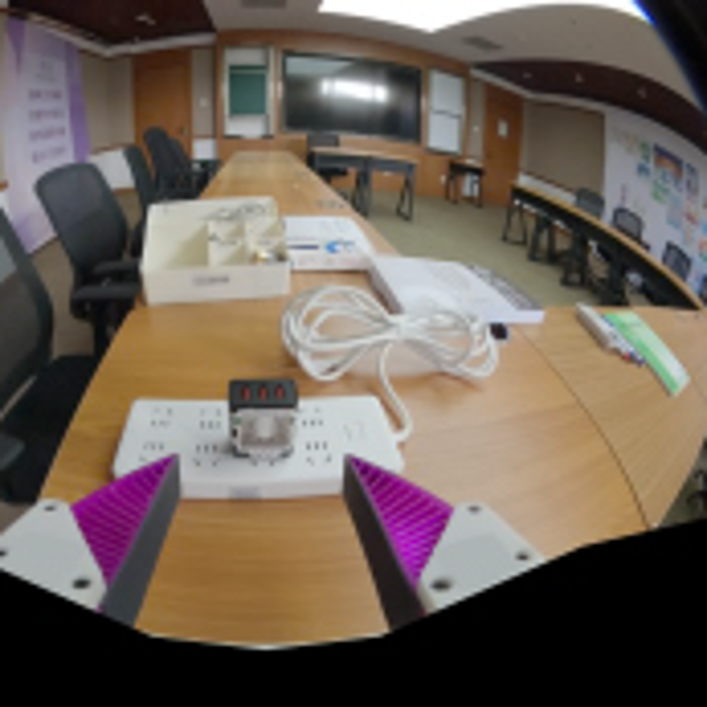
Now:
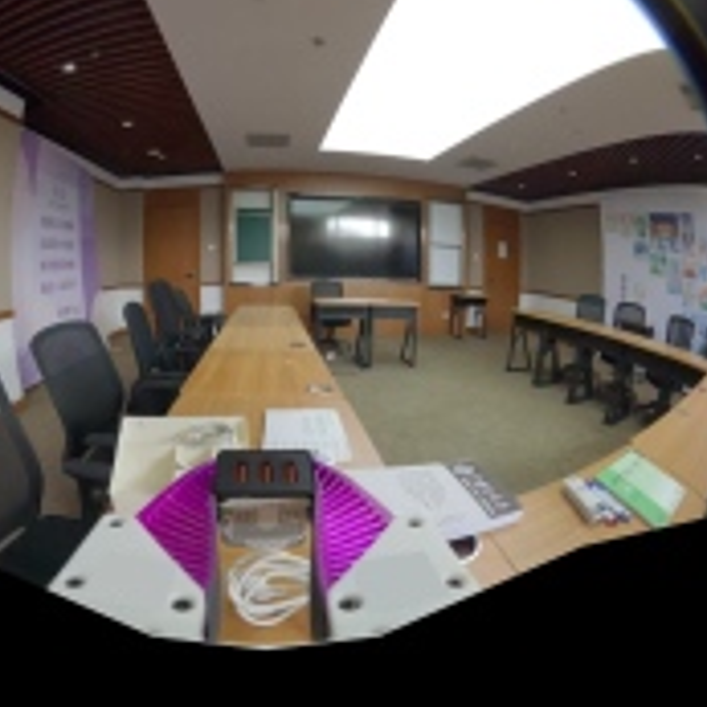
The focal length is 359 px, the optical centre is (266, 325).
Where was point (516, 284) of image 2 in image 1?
[516, 163]
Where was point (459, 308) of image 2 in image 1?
[456, 175]
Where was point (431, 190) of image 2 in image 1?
[432, 60]
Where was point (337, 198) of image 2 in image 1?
[334, 57]
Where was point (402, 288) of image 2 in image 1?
[400, 146]
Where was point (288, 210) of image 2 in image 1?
[283, 67]
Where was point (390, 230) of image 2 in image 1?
[387, 95]
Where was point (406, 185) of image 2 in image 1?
[407, 53]
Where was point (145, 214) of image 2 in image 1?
[133, 77]
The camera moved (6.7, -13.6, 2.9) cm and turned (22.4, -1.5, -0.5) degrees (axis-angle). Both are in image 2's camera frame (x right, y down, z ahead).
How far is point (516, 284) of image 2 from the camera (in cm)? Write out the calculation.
In image 1: (516, 163)
Lens distortion: too large to triangulate
Depth by eye ≈ 570.3 cm
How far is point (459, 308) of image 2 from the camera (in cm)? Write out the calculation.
In image 1: (456, 175)
Lens distortion: too large to triangulate
Depth by eye ≈ 549.5 cm
